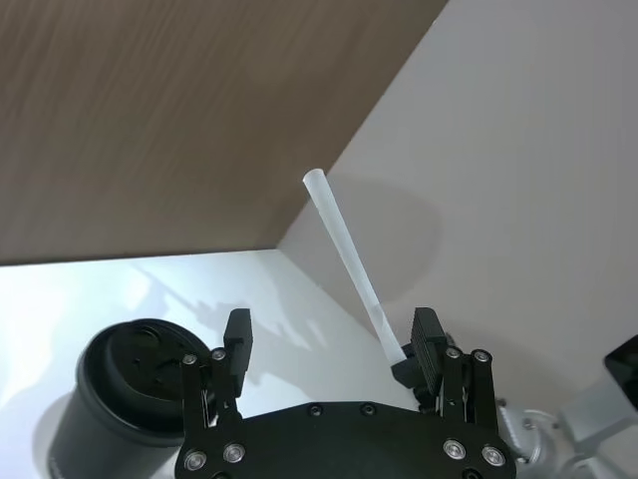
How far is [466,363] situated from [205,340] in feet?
1.192

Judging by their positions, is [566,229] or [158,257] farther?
[566,229]

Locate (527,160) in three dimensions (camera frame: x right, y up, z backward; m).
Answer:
(0.343, 0.134, -0.637)

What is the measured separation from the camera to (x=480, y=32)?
0.651 m

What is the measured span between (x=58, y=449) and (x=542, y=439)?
0.323 metres

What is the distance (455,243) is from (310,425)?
64.5 cm

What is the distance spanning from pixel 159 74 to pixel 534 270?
614 millimetres

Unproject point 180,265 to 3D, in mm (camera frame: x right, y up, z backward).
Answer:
(-191, -33, -546)

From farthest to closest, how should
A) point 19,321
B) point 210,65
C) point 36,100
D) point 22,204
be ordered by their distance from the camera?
point 210,65 → point 22,204 → point 19,321 → point 36,100

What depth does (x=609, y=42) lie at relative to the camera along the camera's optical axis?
22.47 inches

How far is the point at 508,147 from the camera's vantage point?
0.649m

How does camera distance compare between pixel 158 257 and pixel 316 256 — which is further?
pixel 316 256

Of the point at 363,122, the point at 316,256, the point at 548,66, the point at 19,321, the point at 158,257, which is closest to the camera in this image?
the point at 19,321

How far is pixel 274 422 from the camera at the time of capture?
0.106 meters

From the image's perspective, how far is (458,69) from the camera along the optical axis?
0.673 metres

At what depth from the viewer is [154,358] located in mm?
238

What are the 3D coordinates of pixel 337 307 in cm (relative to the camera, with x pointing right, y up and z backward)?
(3.9, -13.2, -79.0)

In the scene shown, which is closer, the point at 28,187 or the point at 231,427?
the point at 231,427

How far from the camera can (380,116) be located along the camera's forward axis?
2.417 ft

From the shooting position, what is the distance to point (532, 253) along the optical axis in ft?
2.114

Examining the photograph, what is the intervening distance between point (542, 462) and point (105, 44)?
0.446 meters

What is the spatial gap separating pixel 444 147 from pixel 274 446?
67.6 cm

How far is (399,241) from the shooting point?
2.436ft
